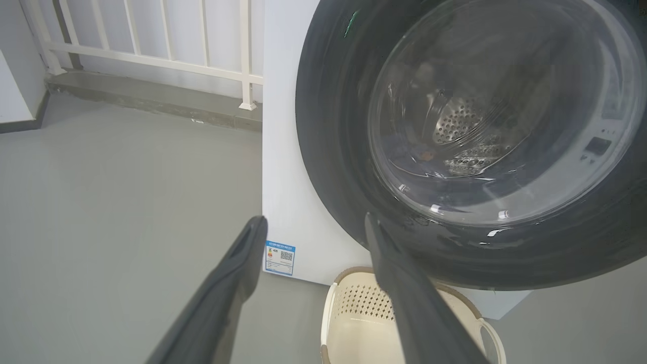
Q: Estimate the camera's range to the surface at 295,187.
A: 420 mm.
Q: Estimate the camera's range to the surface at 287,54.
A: 308 mm.
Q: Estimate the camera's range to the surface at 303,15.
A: 280 mm.
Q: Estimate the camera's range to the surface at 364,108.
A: 333 mm.
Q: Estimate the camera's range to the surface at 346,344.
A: 473 mm.
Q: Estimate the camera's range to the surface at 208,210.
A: 699 mm.
